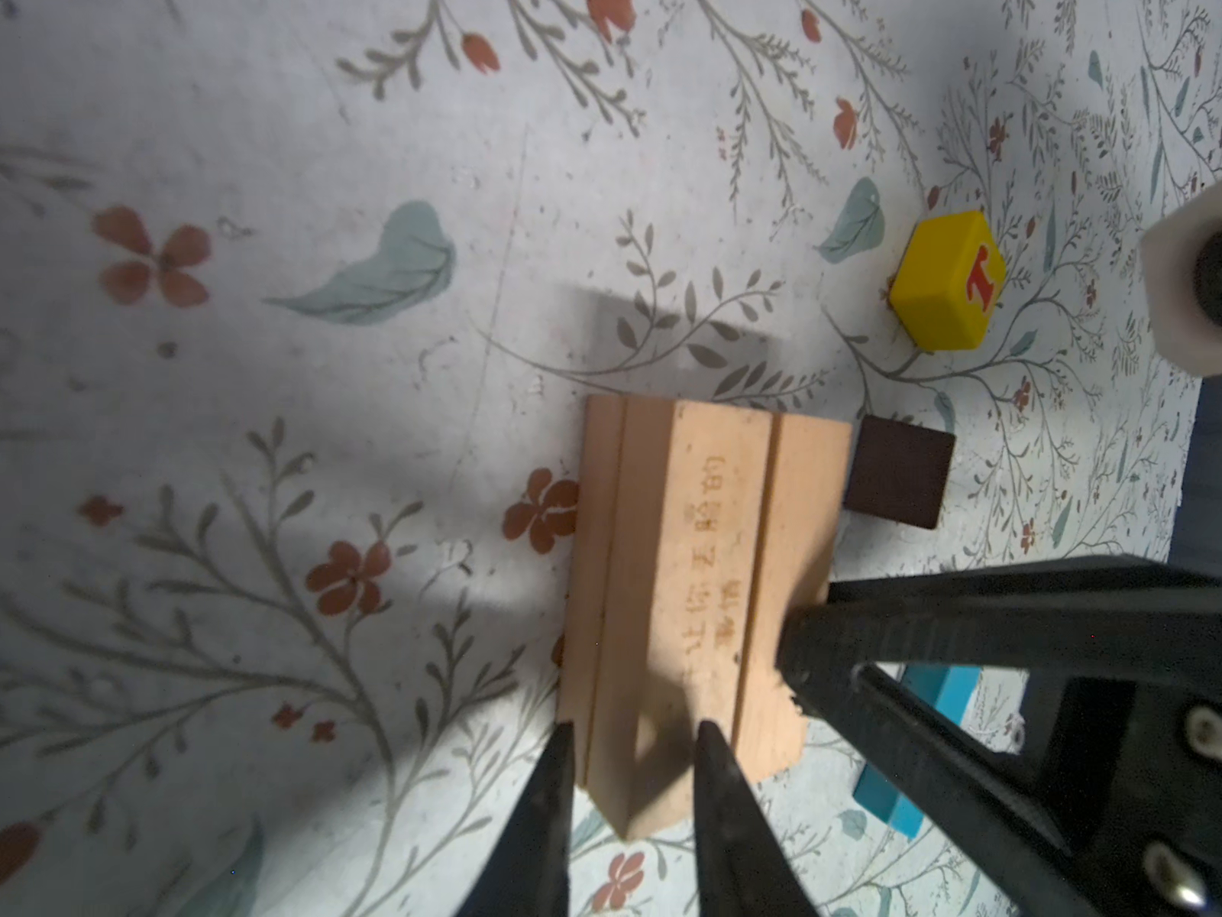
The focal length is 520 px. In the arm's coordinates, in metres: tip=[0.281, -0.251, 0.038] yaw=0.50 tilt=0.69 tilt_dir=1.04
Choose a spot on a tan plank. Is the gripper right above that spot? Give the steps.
Tan plank: pixel (803, 472)
Where the gripper would land: (629, 757)
Gap right in the image ~ 0.040 m
Gap up in the image ~ 0.046 m
Image right, in the arm's axes = (cos(yaw), sin(yaw)) = (cos(0.50), sin(0.50)) = (0.878, 0.479)
Image up, in the arm's axes = (-sin(yaw), cos(yaw)) = (-0.479, 0.878)
Move = gap right * image right + gap up * image up = 0.040 * (0.878, 0.479) + 0.046 * (-0.479, 0.878) = (0.013, 0.060) m
New position = tip + move = (0.281, -0.251) + (0.013, 0.060) = (0.294, -0.191) m
Distance to move = sqrt(0.013**2 + 0.060**2) = 0.061 m
Lined up (within 0.02 m)? 0.061 >= 0.02, so no
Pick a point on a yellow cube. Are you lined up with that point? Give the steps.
Yellow cube: pixel (951, 272)
Where the gripper would land: (629, 757)
Gap right in the image ~ 0.119 m
Gap up in the image ~ 0.093 m
Image right, in the arm's axes = (cos(yaw), sin(yaw)) = (cos(0.50), sin(0.50)) = (0.878, 0.479)
Image up, in the arm's axes = (-sin(yaw), cos(yaw)) = (-0.479, 0.878)
Move = gap right * image right + gap up * image up = 0.119 * (0.878, 0.479) + 0.093 * (-0.479, 0.878) = (0.060, 0.139) m
New position = tip + move = (0.281, -0.251) + (0.060, 0.139) = (0.341, -0.112) m
Distance to move = sqrt(0.060**2 + 0.139**2) = 0.151 m
Lined up (within 0.02 m)? 0.151 >= 0.02, so no
